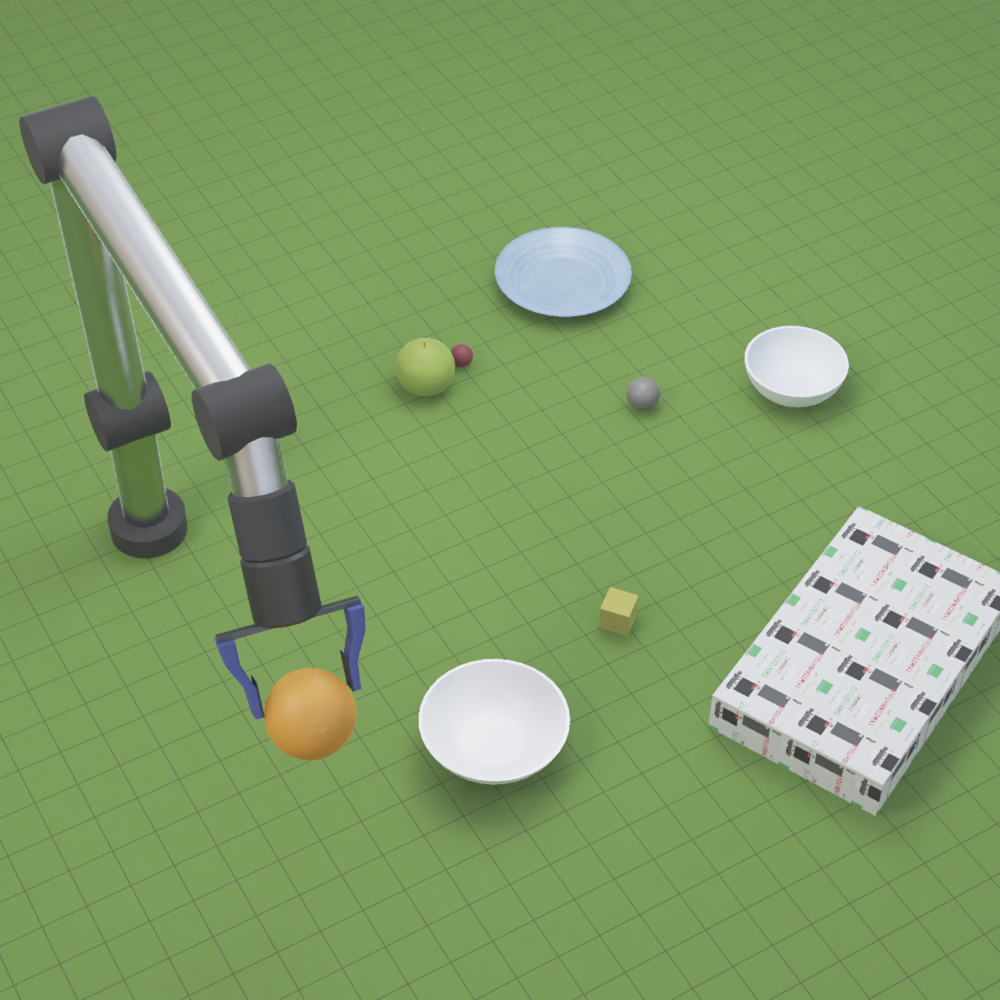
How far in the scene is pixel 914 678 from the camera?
2.048m

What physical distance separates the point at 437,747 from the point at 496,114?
3.595 feet

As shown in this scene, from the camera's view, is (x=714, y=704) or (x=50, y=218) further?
(x=50, y=218)

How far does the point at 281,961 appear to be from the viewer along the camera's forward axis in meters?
1.884

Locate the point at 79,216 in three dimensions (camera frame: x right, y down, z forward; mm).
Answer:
(-404, -272, 1921)

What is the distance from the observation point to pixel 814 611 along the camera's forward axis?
6.915 feet

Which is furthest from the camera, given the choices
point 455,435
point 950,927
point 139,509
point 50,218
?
point 50,218

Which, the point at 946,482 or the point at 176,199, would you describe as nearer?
the point at 946,482

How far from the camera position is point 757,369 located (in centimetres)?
241.7

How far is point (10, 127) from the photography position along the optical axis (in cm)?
276.2

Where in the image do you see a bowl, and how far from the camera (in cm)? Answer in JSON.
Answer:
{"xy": [494, 721], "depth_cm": 207.1}

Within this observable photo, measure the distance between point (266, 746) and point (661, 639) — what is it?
437 millimetres

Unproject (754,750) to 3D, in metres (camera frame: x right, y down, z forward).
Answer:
(0.261, 0.257, 2.050)

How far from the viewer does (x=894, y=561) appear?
2.156 metres

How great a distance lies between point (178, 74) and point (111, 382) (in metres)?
0.931

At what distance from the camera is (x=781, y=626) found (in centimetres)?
209.3

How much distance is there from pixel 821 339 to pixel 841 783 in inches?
25.17

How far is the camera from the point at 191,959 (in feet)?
6.184
